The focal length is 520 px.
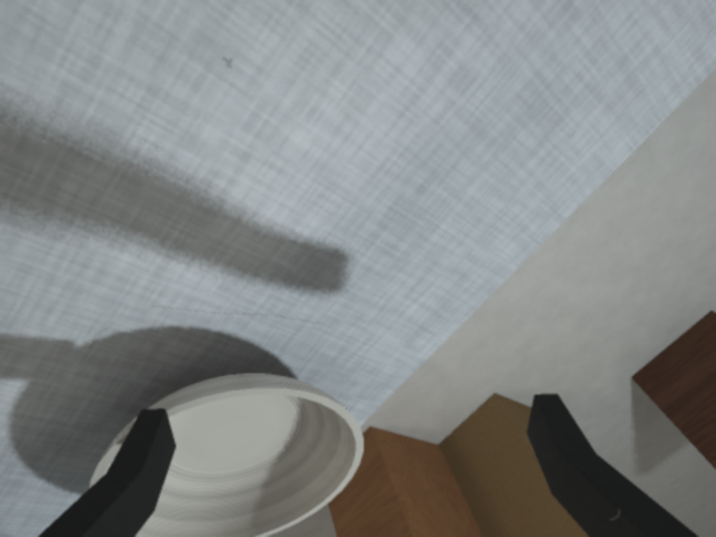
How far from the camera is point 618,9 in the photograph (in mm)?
143

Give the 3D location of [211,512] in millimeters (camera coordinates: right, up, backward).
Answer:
(-58, -96, -206)

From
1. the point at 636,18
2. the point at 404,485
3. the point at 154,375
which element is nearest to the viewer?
the point at 636,18

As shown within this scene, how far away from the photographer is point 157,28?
113 mm

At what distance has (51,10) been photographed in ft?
0.347

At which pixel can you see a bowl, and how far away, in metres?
(249, 456), 0.207 metres

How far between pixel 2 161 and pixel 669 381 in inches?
73.09

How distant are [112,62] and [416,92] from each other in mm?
74

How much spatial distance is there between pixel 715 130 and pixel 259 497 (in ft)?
4.296

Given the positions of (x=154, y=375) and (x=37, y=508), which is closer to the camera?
(x=154, y=375)

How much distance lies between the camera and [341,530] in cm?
136.3

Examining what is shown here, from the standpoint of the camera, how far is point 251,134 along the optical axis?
0.133 m

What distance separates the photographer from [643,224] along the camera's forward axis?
4.153 feet

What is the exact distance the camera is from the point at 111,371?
16.6 centimetres

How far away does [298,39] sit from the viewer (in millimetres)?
123

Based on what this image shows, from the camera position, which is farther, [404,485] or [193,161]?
[404,485]

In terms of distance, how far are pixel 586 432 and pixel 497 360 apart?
0.692 m

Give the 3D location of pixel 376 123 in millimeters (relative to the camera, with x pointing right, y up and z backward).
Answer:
(5, 39, -142)
